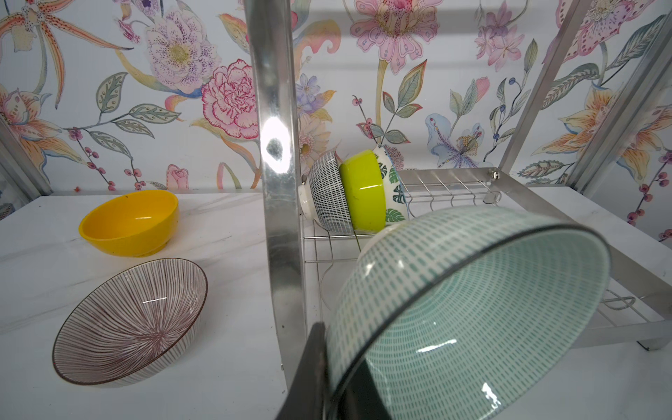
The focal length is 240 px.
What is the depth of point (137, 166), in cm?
49.2
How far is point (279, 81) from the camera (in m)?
0.127
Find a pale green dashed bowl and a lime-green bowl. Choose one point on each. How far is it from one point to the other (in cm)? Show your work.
Pale green dashed bowl: pixel (470, 299), depth ≈ 12.6 cm
Lime-green bowl: pixel (360, 171), depth ≈ 29.6 cm
Offset in the image plane ≈ 9.5 cm
Depth offset = 29.6 - 12.6 = 17.0 cm
Straight-line distance = sqrt(offset in the image plane^2 + depth offset^2) = sqrt(9.5^2 + 17.0^2) = 19.5 cm
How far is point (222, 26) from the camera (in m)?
0.388
